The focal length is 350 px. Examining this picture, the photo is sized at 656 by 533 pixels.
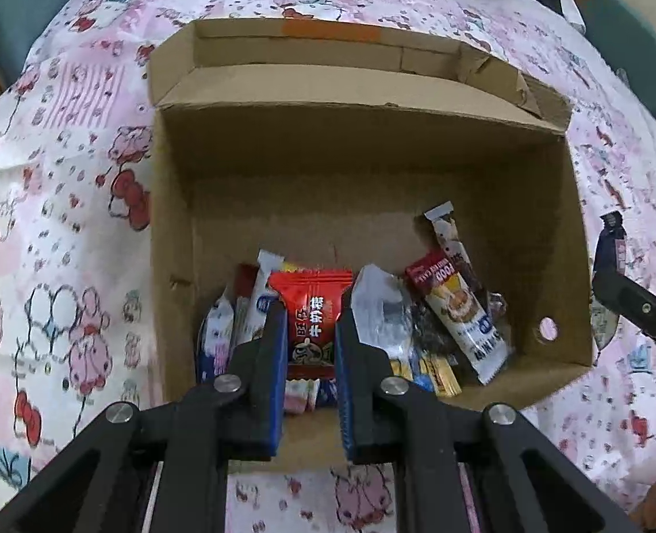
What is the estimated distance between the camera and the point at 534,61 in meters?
0.531

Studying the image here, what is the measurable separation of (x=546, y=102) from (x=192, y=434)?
31.6 cm

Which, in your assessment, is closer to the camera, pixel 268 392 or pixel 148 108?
pixel 268 392

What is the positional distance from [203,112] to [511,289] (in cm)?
28.6

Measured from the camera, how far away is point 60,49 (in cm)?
29.5

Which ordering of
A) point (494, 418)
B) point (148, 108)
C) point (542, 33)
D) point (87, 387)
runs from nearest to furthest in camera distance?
1. point (494, 418)
2. point (87, 387)
3. point (148, 108)
4. point (542, 33)

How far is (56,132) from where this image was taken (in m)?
0.273

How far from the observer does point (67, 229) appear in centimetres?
24.8

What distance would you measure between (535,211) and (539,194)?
0.015 metres

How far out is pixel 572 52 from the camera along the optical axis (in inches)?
24.92

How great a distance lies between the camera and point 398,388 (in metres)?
0.080

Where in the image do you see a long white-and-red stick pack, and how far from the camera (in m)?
(455, 312), 0.248 m

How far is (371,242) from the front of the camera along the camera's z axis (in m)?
0.274

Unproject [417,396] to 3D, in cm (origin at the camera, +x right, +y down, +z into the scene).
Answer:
(2.1, 3.0, 7.7)

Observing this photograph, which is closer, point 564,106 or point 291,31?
point 564,106

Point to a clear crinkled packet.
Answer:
[380, 307]

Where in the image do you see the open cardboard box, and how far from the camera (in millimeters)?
(560, 226), 234 millimeters

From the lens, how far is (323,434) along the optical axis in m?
0.192

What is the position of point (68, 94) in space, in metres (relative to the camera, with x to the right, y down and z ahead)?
(-0.302, -0.192, 0.295)

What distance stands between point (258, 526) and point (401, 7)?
0.734 m
